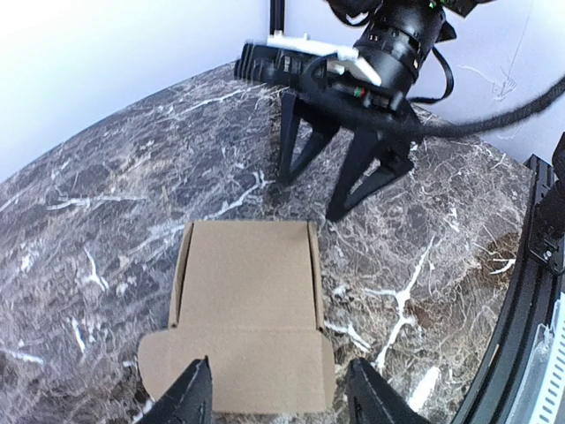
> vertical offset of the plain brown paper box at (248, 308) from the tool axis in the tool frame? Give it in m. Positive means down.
0.063
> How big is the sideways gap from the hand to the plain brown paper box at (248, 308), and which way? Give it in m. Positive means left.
0.022
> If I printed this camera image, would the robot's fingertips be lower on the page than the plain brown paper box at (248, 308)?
yes
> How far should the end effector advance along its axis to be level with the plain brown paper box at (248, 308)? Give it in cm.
10.4
